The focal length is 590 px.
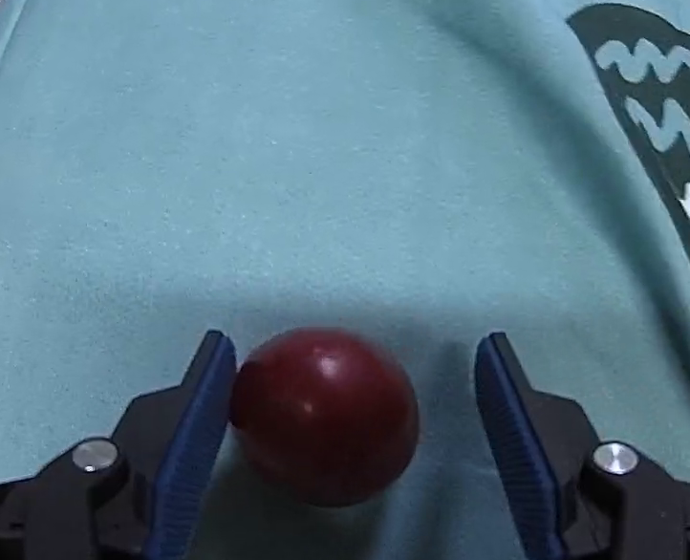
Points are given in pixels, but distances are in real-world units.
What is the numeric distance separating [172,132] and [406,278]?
7.5 cm

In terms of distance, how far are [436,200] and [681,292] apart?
0.219 feet

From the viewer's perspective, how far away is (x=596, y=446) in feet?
0.268

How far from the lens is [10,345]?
0.138 meters

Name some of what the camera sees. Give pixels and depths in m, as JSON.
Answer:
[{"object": "dark red plum", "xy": [324, 416], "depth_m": 0.109}]

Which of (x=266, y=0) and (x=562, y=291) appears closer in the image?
(x=562, y=291)

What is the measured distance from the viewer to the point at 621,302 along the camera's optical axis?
5.30 inches

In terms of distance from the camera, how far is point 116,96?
0.157 metres

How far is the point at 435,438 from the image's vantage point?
0.434 feet

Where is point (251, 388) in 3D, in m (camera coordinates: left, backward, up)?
(0.018, -0.115, -0.022)

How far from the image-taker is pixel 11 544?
2.72 inches

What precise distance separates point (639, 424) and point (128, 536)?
11.6cm

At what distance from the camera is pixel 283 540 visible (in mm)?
127

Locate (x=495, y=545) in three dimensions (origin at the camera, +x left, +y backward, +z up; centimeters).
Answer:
(-3.4, -12.5, -6.3)

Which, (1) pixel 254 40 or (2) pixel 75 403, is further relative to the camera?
(1) pixel 254 40

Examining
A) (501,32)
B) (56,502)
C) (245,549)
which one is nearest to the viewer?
(56,502)

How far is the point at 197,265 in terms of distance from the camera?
0.477 ft

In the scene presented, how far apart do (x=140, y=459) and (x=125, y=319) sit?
67 mm
